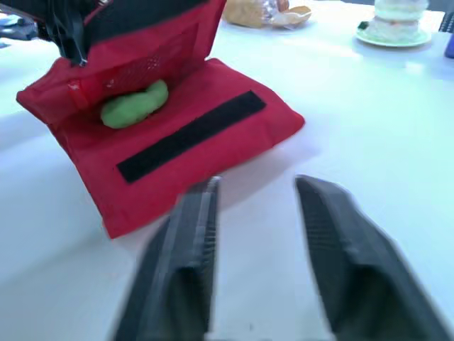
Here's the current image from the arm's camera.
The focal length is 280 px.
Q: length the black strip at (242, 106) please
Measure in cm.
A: Approximately 12.7 centimeters.
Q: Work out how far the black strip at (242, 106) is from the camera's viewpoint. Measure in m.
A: Approximately 0.233 meters.
